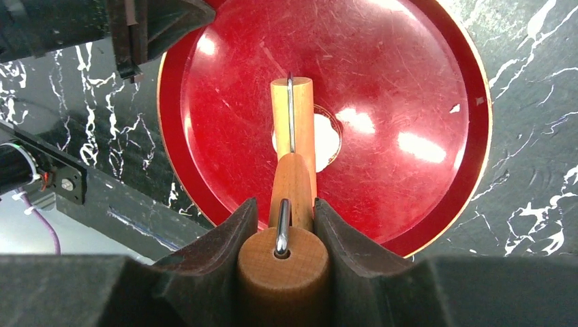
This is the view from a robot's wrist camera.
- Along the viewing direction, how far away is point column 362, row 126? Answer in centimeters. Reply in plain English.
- Point column 362, row 126 is at a depth of 27cm.
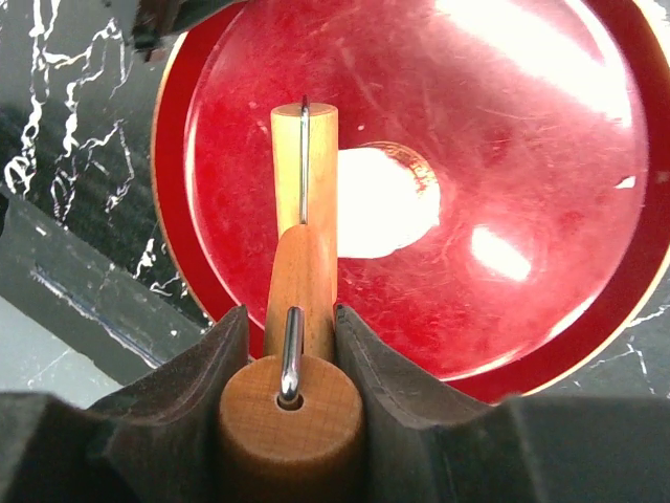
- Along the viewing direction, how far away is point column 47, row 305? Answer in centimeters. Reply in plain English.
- Point column 47, row 305 is at a depth of 41cm.
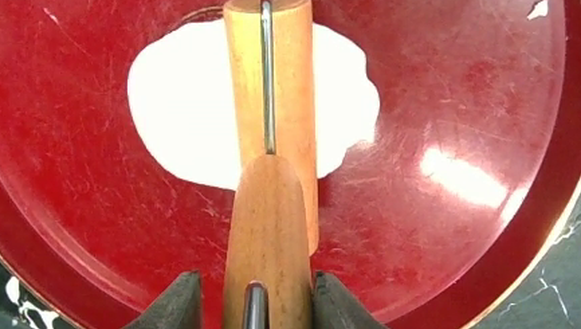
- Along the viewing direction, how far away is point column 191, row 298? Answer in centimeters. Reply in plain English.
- Point column 191, row 298 is at a depth of 12cm.
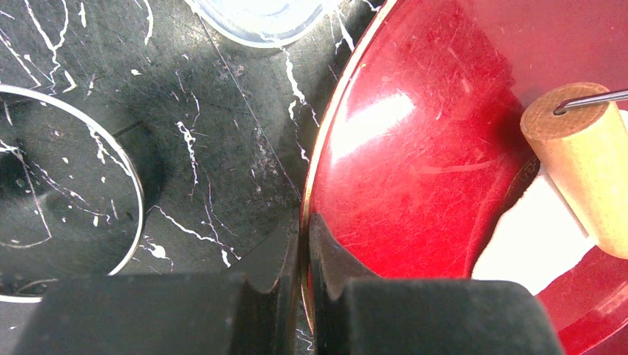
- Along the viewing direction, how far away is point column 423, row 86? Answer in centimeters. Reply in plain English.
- Point column 423, row 86 is at a depth of 14cm.
